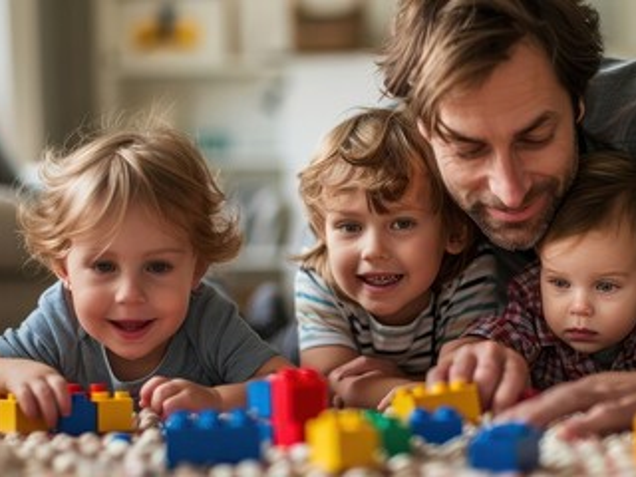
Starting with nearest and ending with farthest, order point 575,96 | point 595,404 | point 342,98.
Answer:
point 595,404
point 575,96
point 342,98

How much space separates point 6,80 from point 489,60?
10.8 feet

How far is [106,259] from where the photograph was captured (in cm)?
170

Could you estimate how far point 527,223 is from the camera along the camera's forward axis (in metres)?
1.66

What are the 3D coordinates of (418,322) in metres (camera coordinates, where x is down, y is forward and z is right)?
(0.11, 1.86, 0.13)

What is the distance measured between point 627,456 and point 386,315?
675mm

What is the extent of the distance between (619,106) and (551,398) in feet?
1.94

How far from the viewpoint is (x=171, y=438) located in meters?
1.21

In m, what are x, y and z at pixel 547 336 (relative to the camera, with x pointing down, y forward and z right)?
(0.12, 1.76, 0.29)

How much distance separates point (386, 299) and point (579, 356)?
255 mm

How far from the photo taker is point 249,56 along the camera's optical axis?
5494 mm

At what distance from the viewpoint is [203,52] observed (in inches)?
213

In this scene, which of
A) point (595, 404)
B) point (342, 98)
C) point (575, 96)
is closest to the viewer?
point (595, 404)

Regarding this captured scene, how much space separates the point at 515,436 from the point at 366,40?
443 centimetres

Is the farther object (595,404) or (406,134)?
(406,134)

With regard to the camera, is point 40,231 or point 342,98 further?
point 342,98

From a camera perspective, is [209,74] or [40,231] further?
[209,74]

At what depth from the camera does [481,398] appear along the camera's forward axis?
1472mm

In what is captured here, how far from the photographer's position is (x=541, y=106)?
5.25 ft

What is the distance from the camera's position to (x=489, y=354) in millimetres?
1508

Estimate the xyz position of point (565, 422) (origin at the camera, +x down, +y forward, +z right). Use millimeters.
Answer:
(176, 1342, 237)

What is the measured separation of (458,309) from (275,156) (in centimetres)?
369

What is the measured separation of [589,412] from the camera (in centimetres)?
136
